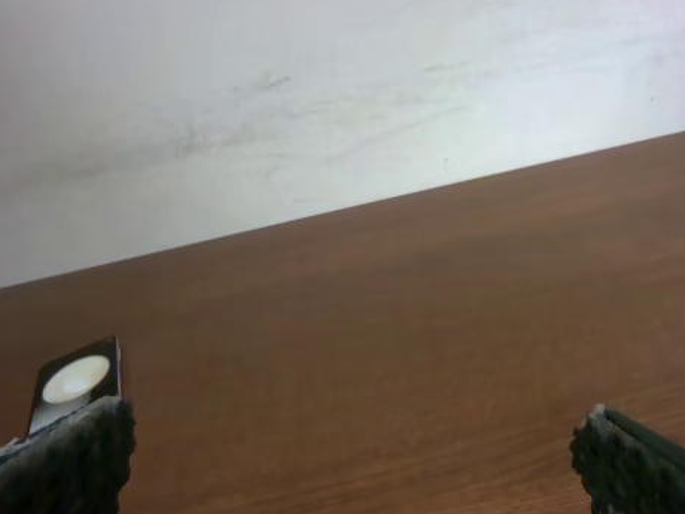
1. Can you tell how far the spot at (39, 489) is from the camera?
7.1 centimetres.
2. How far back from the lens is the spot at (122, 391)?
41.4 centimetres.
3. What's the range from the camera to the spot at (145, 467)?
33.6 centimetres.
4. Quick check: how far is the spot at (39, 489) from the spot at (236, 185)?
57.1 centimetres.
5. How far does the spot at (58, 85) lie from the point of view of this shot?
55.6 centimetres.
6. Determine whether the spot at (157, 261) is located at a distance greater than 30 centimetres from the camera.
Yes.
